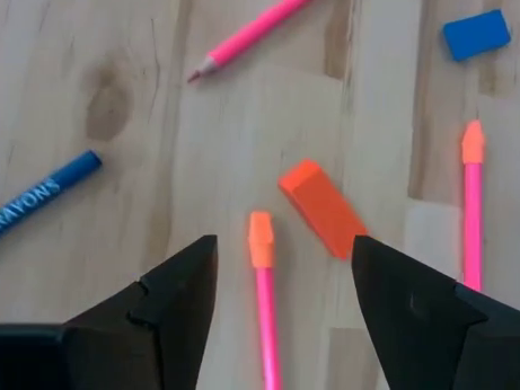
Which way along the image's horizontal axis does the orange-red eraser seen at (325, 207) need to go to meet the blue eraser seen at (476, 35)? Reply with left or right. Right.
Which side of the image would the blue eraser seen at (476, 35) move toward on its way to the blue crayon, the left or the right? Left.
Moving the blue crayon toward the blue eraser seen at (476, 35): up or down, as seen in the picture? Up.
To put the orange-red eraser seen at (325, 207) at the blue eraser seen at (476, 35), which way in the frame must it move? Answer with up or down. Up.
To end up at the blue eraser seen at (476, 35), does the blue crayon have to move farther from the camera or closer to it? Farther.
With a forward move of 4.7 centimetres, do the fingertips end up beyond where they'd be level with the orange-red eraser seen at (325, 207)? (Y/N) N.
